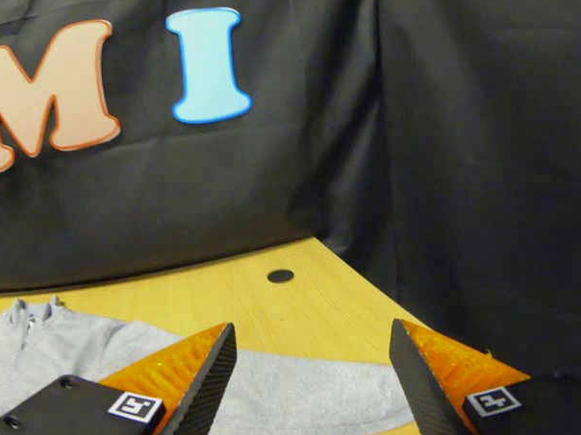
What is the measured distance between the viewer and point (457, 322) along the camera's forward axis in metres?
0.786

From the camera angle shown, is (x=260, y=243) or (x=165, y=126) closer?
(x=165, y=126)

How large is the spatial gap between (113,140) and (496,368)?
678 millimetres

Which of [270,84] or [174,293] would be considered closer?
[174,293]

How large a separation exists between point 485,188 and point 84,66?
966 mm

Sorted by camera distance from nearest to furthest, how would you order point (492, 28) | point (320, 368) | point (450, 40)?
point (320, 368)
point (492, 28)
point (450, 40)

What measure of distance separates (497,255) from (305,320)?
20.59 inches

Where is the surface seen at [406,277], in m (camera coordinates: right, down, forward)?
(0.382, 0.235, 0.956)

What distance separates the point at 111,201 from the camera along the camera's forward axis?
56.5 centimetres

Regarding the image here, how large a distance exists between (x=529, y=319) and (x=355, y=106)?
80.3 centimetres

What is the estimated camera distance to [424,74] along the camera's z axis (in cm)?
67.0

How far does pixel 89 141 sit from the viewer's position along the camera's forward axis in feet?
1.694

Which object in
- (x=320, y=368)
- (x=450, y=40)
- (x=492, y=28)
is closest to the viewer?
(x=320, y=368)

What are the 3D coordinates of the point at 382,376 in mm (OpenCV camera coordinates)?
(112, 234, 332)

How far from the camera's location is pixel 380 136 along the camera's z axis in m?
0.842

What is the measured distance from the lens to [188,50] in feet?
1.802

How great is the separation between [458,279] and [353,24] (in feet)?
2.940

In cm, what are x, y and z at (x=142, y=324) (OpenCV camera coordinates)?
(-25.2, 20.8, 45.1)

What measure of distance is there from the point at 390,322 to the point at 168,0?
867 mm

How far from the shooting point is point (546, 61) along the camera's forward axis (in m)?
0.390

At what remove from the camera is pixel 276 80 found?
653 mm

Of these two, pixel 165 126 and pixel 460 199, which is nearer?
pixel 165 126

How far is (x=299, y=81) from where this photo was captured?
26.60 inches
